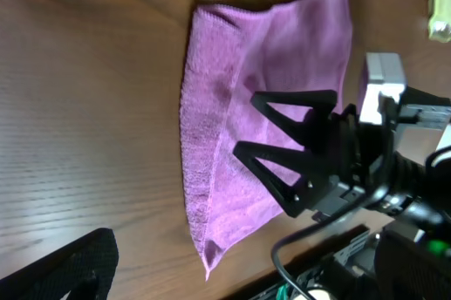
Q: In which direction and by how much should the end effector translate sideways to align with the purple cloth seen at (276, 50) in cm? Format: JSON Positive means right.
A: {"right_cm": 3.7}
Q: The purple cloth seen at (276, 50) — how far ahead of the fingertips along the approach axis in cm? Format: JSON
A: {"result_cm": 25.5}
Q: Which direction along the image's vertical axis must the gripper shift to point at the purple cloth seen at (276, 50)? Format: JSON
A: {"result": "up"}
